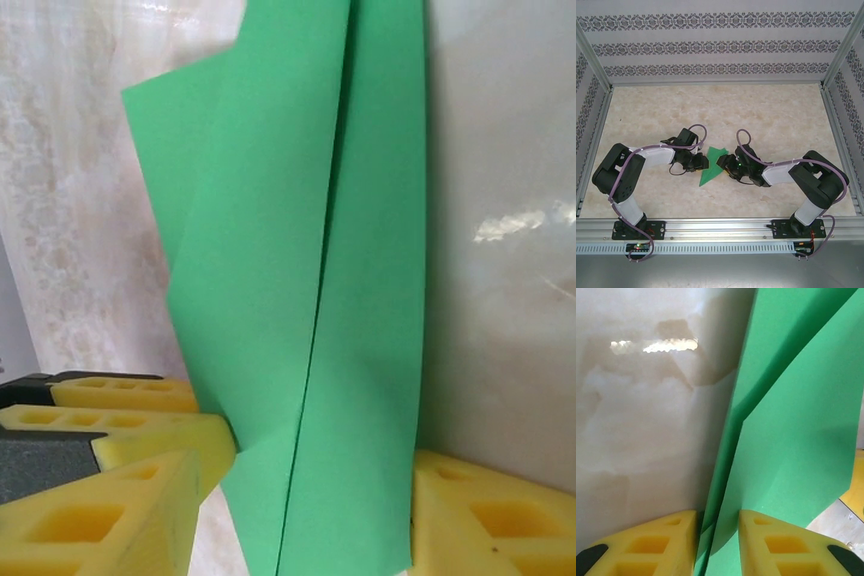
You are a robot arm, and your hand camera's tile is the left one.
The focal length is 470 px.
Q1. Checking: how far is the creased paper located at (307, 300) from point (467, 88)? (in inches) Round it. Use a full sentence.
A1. A straight line from the creased paper located at (307, 300) to point (467, 88) would be 2 in long.

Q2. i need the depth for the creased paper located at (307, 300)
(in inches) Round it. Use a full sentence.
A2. From where the picture was taken, the creased paper located at (307, 300) is about 4 in away.

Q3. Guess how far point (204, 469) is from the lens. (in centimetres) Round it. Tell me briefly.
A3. The distance from the camera to point (204, 469) is 11 cm.

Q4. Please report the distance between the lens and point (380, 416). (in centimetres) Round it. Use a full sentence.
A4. From where the picture was taken, point (380, 416) is about 9 cm away.

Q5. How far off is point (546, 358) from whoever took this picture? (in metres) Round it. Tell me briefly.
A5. The camera sees point (546, 358) at a depth of 0.07 m.

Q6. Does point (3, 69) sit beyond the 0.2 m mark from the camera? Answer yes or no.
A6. Yes.

